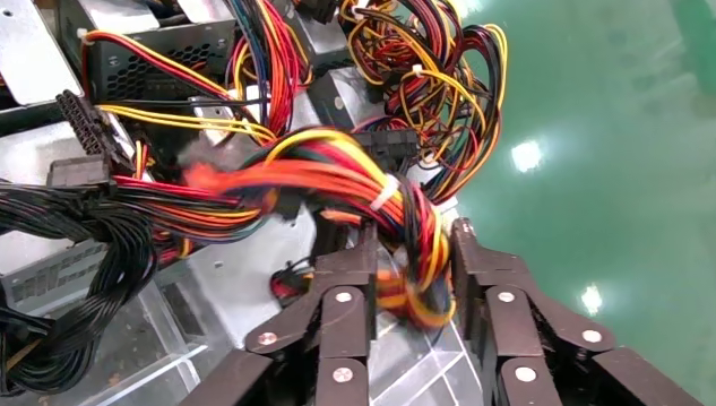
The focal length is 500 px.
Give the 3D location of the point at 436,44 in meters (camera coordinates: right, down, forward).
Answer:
(0.051, -0.103, 0.324)

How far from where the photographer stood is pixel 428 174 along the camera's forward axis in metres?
0.392

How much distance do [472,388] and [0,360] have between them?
0.456m

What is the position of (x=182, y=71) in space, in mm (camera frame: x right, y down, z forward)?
(-93, -70, 271)

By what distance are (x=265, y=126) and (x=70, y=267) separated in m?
0.135

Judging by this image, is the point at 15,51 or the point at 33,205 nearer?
the point at 33,205

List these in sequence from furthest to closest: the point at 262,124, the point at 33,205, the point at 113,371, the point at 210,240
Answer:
the point at 113,371, the point at 262,124, the point at 210,240, the point at 33,205

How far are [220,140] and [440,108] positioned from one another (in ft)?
0.565

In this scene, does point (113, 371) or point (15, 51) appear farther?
point (113, 371)

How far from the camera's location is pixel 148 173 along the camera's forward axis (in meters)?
0.270

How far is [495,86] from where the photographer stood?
331 mm

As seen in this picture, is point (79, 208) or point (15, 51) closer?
point (79, 208)

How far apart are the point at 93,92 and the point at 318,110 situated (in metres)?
0.152

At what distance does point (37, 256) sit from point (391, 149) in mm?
222

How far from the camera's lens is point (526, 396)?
78mm

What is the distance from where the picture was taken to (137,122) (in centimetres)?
28.1

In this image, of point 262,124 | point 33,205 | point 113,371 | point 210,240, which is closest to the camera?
point 33,205

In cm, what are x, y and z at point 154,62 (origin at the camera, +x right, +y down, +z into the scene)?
(-10.7, -7.3, 26.8)

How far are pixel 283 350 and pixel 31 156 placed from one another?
218 mm

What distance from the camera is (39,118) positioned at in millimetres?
263

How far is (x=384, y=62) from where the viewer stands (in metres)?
0.386

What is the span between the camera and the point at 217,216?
0.244m

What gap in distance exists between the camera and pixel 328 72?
377mm
